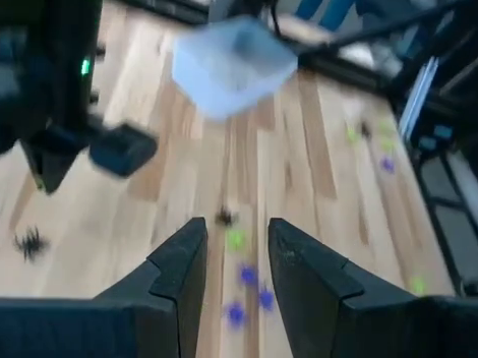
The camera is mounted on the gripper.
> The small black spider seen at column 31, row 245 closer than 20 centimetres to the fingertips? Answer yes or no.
No
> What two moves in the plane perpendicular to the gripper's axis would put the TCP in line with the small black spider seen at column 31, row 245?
18.9 centimetres left / 11.9 centimetres down
